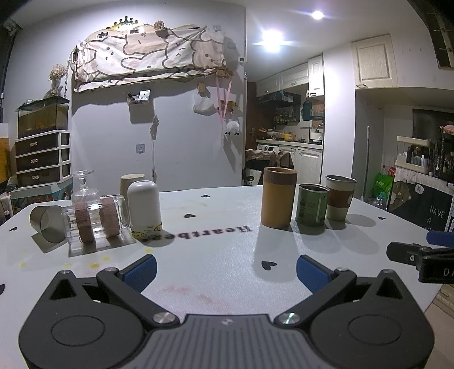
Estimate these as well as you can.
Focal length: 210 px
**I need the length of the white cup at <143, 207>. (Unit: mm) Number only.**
112

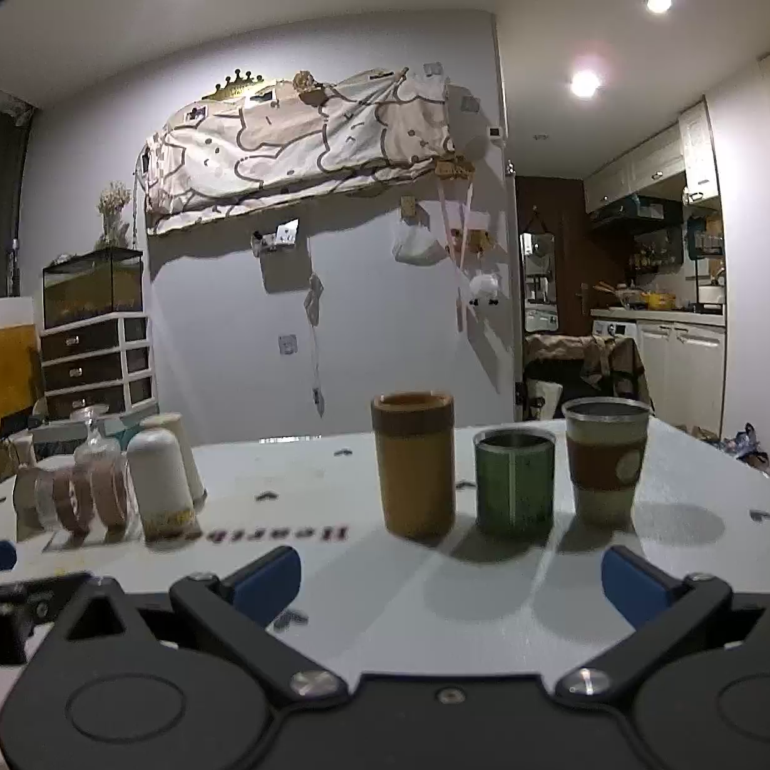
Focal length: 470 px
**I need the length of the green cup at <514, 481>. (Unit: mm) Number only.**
105

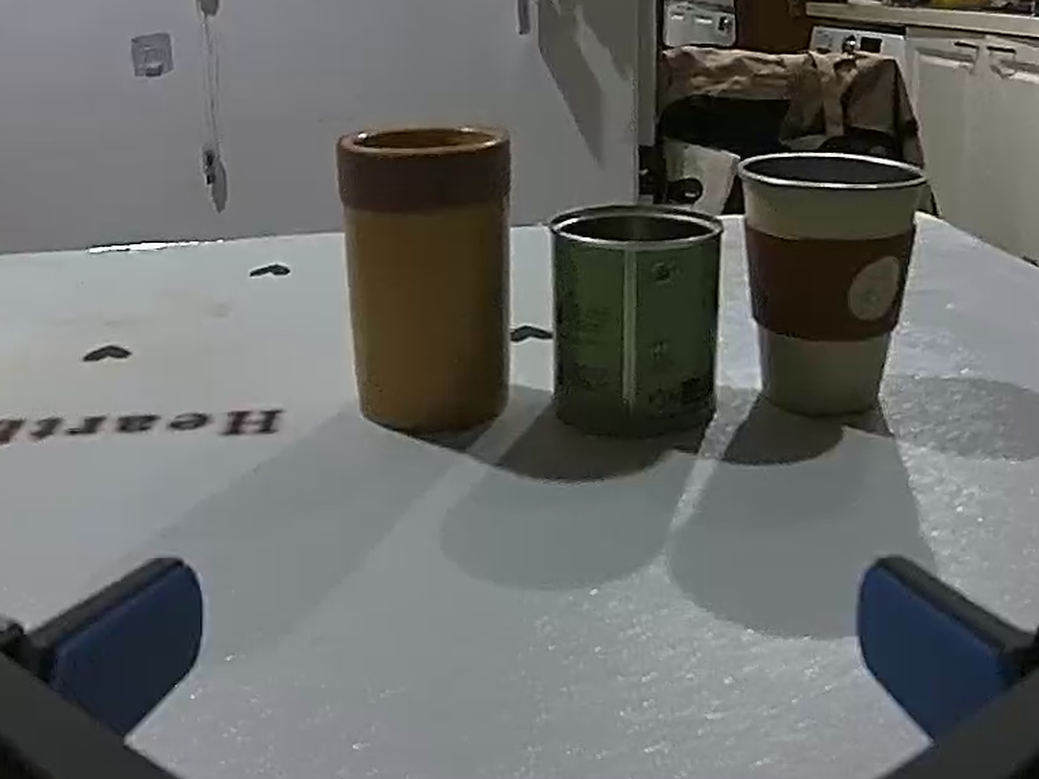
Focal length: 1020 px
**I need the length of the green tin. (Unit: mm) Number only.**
106

